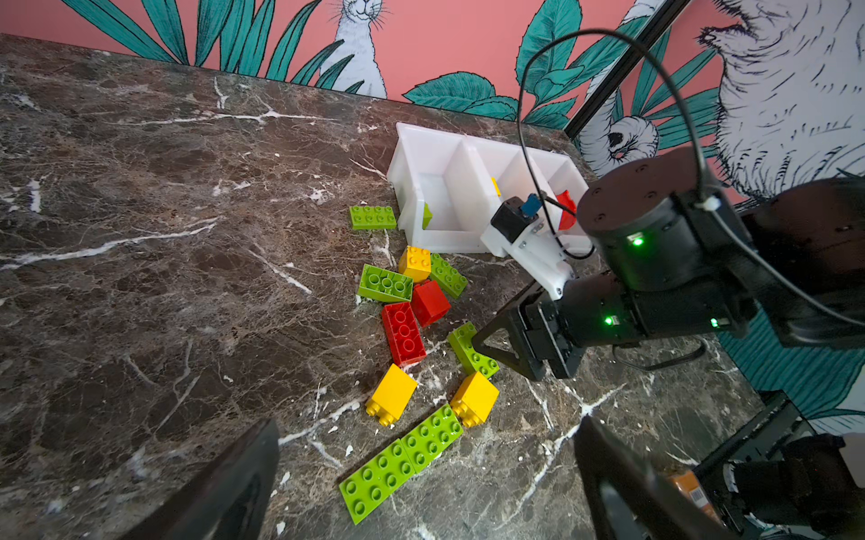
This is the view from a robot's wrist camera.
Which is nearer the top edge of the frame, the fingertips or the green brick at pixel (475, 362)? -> The green brick at pixel (475, 362).
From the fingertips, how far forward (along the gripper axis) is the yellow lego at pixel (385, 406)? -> 13.7 centimetres.
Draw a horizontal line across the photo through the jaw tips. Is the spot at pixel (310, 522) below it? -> Yes.
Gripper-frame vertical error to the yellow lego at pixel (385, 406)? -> Down: 15.5 centimetres.
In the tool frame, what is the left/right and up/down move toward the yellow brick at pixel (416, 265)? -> Left: 0.6 centimetres; down: 8.6 centimetres.
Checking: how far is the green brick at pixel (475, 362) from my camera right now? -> 35.6 centimetres.
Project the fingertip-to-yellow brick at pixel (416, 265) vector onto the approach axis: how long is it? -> 27.2 centimetres.
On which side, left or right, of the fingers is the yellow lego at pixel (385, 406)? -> Left.
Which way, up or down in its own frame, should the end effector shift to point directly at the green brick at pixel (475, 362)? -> Down.
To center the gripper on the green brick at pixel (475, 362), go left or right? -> Right.
